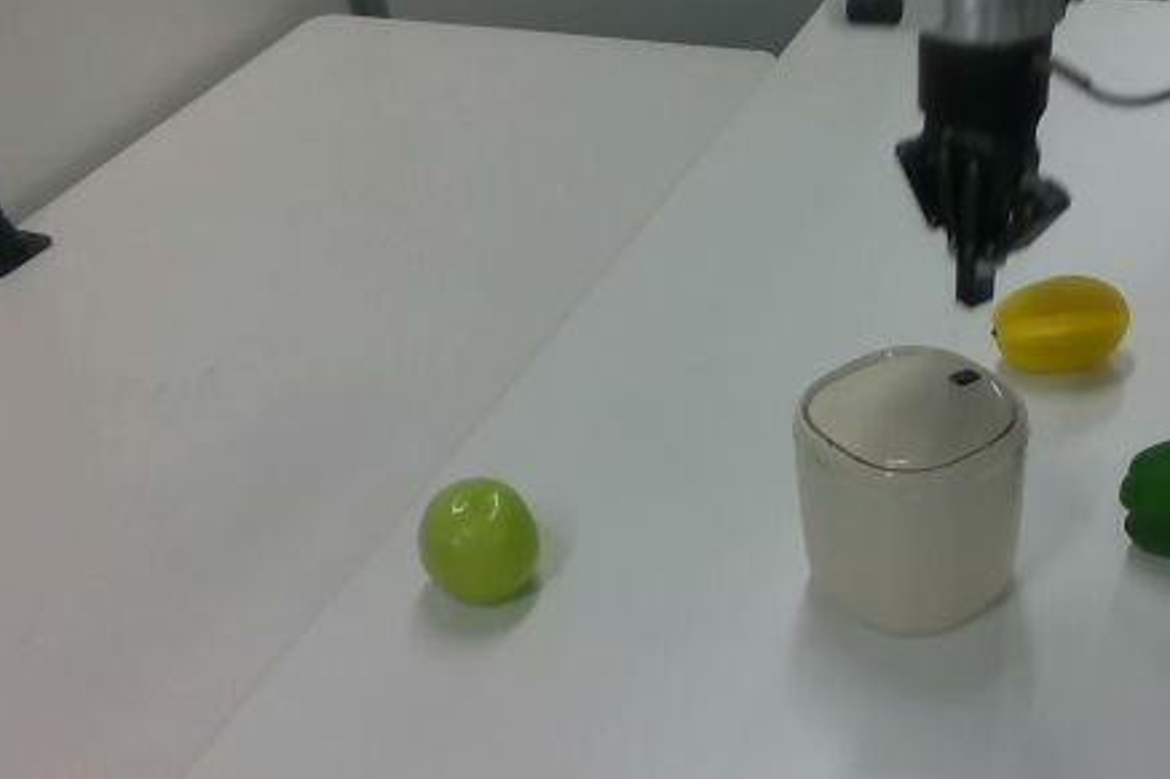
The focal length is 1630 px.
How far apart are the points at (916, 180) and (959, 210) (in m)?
0.040
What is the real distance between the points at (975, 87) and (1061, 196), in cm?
8.1
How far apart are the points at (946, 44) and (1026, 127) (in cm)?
6.4
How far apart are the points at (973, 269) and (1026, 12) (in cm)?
17.3
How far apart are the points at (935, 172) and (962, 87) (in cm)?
10.3
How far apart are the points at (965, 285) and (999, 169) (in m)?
0.091
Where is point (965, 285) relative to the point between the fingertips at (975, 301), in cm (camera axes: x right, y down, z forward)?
-0.8, -0.9, -1.4
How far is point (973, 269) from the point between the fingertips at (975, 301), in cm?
3.1
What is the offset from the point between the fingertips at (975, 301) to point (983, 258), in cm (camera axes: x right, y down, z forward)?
0.0, -2.3, -3.3
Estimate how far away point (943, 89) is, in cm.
90.0
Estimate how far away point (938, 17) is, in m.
0.868
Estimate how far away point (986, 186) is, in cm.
93.8
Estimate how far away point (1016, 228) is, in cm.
92.9
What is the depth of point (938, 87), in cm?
90.2
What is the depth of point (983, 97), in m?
0.892
